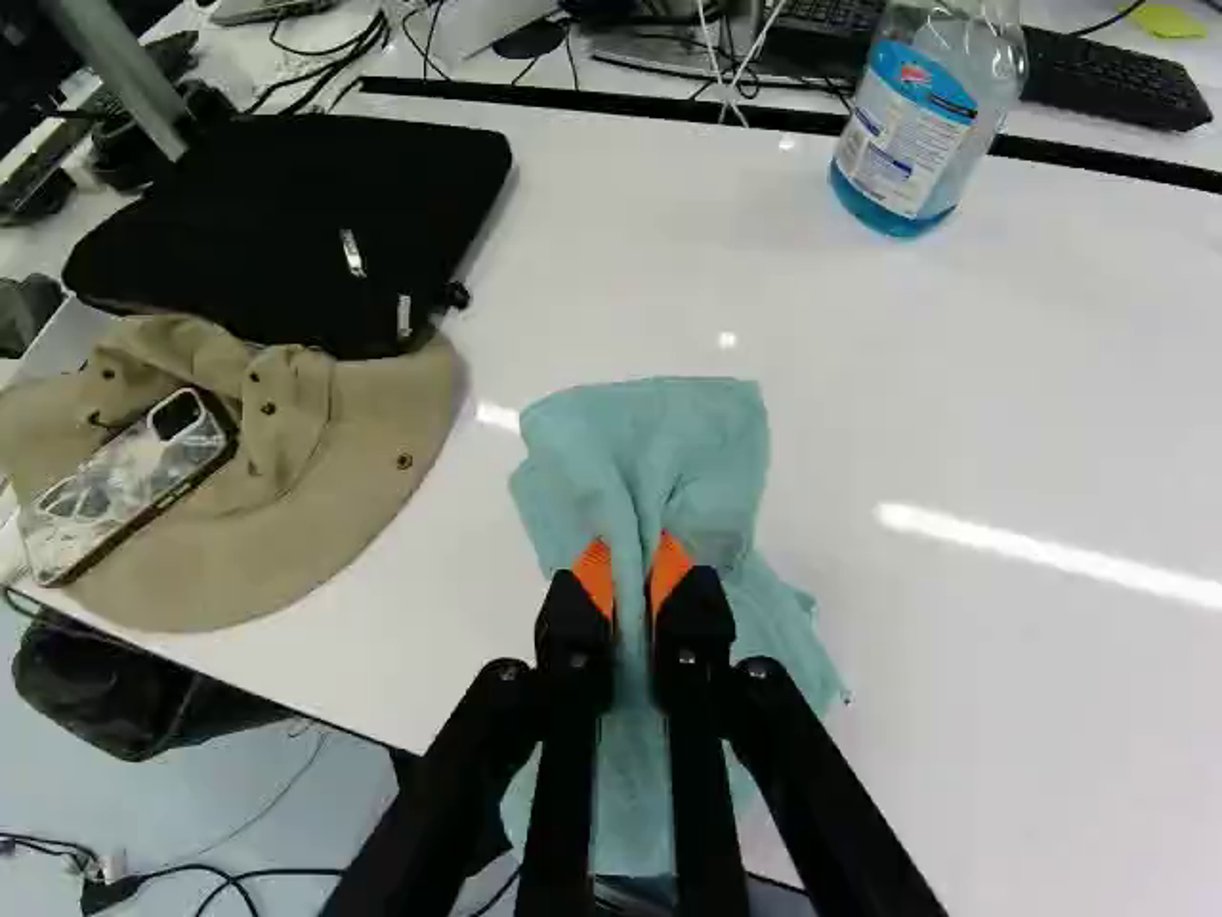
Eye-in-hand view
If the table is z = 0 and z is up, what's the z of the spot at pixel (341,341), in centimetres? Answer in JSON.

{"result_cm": 3.6}

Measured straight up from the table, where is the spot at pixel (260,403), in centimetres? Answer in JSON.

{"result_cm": 2.7}

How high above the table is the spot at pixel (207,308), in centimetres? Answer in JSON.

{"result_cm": 5.5}

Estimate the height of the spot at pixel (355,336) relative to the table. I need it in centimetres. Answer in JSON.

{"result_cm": 3.7}

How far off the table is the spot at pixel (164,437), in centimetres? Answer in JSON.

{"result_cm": 2.0}

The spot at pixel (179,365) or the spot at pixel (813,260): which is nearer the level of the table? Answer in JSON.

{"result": "spot at pixel (813,260)"}

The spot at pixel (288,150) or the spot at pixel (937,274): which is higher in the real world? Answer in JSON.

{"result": "spot at pixel (288,150)"}

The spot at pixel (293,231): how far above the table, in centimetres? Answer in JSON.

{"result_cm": 5.8}

